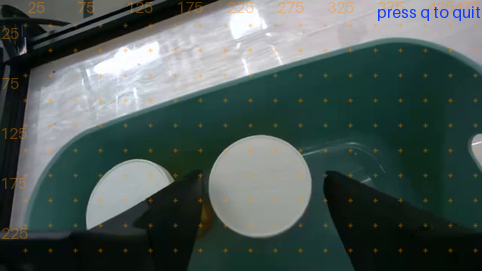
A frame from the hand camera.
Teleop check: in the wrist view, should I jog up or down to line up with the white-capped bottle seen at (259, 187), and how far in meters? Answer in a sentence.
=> That's 0.003 m down, gripper frame.
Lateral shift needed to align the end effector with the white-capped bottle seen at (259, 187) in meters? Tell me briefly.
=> About 0.003 m to the left, I think.
